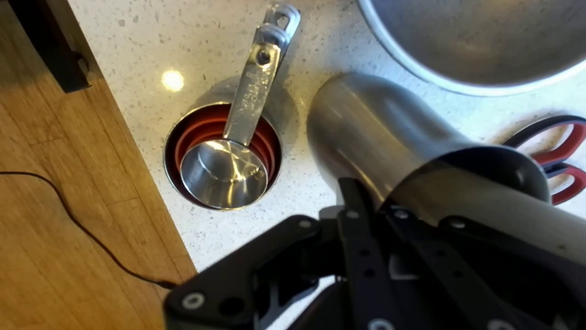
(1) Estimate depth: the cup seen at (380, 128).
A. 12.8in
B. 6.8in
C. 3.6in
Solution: B
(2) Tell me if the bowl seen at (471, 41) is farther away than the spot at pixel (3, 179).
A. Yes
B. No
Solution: B
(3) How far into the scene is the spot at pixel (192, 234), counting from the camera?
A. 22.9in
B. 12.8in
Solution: B
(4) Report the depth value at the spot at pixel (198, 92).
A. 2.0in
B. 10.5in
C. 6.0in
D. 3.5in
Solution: B
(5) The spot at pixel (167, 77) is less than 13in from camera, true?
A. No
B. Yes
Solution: B
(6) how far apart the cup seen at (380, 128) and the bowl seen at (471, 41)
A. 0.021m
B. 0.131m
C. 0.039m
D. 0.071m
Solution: B
